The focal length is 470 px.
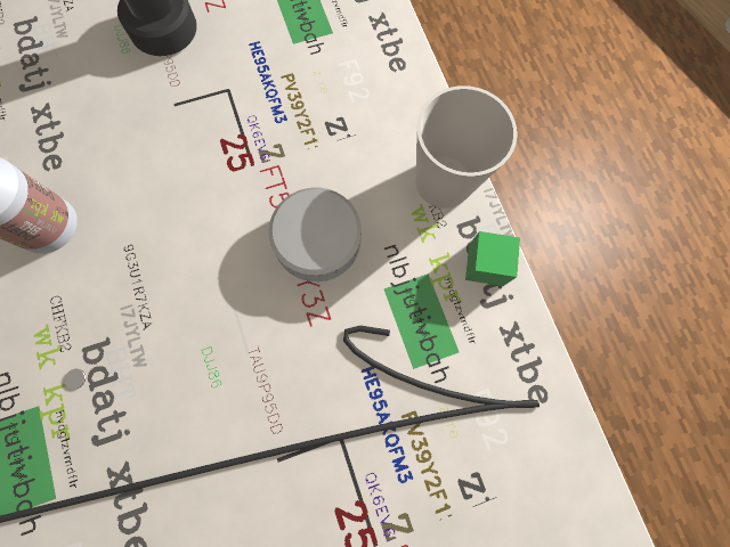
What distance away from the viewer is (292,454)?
41.2 centimetres

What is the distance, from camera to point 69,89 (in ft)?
1.617

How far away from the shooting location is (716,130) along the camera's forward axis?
1529mm

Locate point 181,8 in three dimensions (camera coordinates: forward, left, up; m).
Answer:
(0.481, 0.187, 0.271)

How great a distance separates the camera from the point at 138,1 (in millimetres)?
451

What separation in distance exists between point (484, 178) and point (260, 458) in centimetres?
30.6

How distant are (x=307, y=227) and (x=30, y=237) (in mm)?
243

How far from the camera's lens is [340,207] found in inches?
17.04

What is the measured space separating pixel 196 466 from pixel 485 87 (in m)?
1.477

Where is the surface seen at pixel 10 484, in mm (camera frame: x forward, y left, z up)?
(399, 301, -180)

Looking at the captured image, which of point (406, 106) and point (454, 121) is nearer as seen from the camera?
point (454, 121)

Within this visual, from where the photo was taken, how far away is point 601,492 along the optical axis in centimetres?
41.3

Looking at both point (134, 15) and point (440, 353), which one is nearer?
point (440, 353)

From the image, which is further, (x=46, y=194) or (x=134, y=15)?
(x=134, y=15)

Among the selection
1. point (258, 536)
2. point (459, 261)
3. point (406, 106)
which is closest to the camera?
point (258, 536)

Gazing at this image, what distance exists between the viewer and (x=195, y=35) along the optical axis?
0.514 metres

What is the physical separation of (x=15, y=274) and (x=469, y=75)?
145.0 cm

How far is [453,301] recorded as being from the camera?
0.451 meters

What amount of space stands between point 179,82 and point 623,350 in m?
1.328

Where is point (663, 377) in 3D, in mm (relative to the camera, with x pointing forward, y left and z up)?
(1327, -843, -295)

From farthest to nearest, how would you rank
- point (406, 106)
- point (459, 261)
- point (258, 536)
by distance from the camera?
point (406, 106), point (459, 261), point (258, 536)

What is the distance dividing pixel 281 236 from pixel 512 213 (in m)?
1.149

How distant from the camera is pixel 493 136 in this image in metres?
0.420
